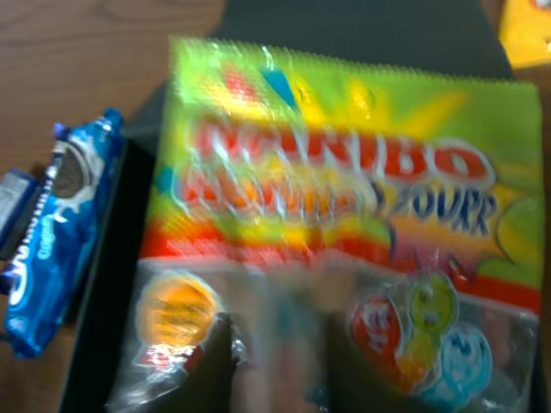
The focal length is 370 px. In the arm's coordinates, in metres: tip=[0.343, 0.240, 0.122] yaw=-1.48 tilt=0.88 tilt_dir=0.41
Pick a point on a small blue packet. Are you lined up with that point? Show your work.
Small blue packet: pixel (46, 267)
Spot straight below the gripper: (357, 352)
Offset right in the image ≈ -0.209 m
Offset up in the image ≈ 0.054 m
Image right, in the arm's axes = (cos(yaw), sin(yaw)) = (cos(-1.48), sin(-1.48)) = (0.091, -0.996)
Image up, in the arm's axes = (-sin(yaw), cos(yaw)) = (0.996, 0.091)
Move = offset right × image right + offset up × image up = -0.209 × (0.091, -0.996) + 0.054 × (0.996, 0.091) = (0.035, 0.213) m
Goal = tip + move = (0.343, 0.240) + (0.035, 0.213) = (0.378, 0.453) m
Length of the move = √(0.035² + 0.213²) = 0.216 m
Lined up (within 0.02 m)? 0.216 ≥ 0.02, so no
